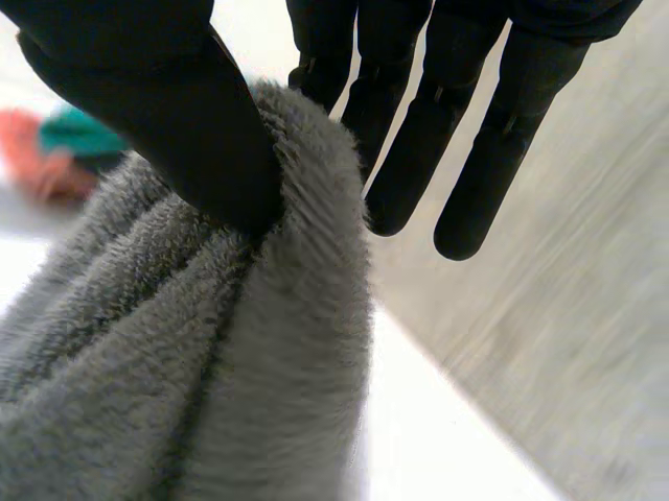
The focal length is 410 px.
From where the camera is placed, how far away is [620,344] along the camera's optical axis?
0.474m

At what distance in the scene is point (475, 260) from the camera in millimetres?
596

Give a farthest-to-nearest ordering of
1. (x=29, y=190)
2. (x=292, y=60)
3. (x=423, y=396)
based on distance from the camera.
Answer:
(x=292, y=60) > (x=423, y=396) > (x=29, y=190)

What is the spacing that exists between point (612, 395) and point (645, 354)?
60 mm

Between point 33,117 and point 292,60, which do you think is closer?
point 33,117

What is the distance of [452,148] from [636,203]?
25.6 cm

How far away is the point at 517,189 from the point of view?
0.573 metres

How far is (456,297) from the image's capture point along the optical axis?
1.986 ft

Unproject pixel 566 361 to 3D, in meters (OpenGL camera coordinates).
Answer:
(0.291, -0.142, -0.506)

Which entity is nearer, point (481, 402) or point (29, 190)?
point (29, 190)

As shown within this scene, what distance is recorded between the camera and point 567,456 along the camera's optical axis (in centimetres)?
49.0

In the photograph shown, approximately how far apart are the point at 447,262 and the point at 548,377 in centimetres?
20.2

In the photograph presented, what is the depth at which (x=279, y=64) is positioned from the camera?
79.7 cm

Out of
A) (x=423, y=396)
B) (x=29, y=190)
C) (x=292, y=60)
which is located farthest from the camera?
(x=292, y=60)

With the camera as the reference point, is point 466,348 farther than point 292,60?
No

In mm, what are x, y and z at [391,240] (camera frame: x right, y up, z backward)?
(101, 11, -688)

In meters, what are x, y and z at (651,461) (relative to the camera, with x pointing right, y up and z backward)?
(0.347, -0.233, -0.442)

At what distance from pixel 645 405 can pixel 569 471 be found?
0.385ft

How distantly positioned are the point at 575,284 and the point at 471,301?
0.134 m

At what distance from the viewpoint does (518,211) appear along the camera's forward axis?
1.864ft

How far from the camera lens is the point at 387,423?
40.6 cm

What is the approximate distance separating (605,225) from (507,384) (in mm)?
237

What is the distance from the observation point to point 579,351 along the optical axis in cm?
49.9
